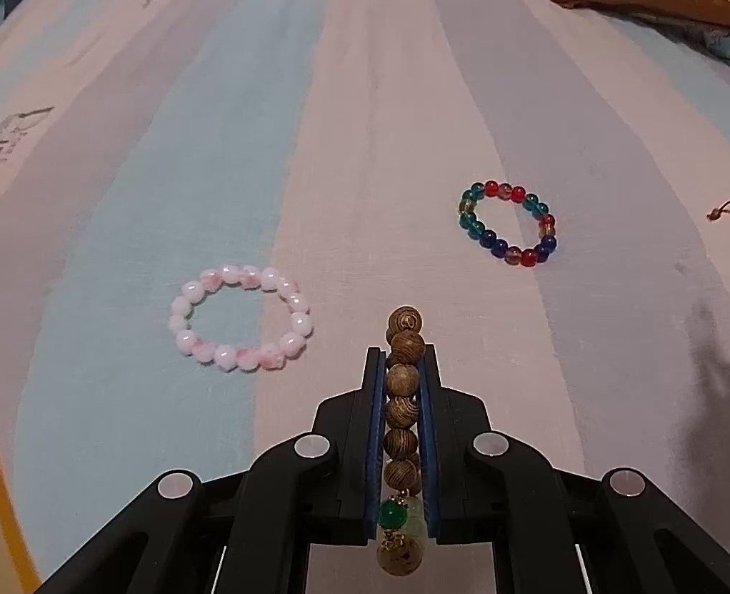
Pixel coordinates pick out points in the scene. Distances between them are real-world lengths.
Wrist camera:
How far do you reckon pixel (611, 11) is from pixel (104, 250)? Roughly is fine.

786 mm

Work out how far pixel (633, 190) is from pixel (190, 568). Roughly is fine.

342 mm

Pixel (190, 568) — depth? Roughly is fine.

55 mm

what is distance between pixel (400, 96) and pixel (308, 442)
Roughly is fine.

348 mm

Which of pixel (400, 96) and pixel (308, 442) is at the greater distance from the camera?

Pixel (400, 96)

Next: pixel (133, 462) or pixel (104, 250), which is closer to the camera?

Pixel (133, 462)

Estimate depth: pixel (633, 190). Roughly is fine.

279 mm

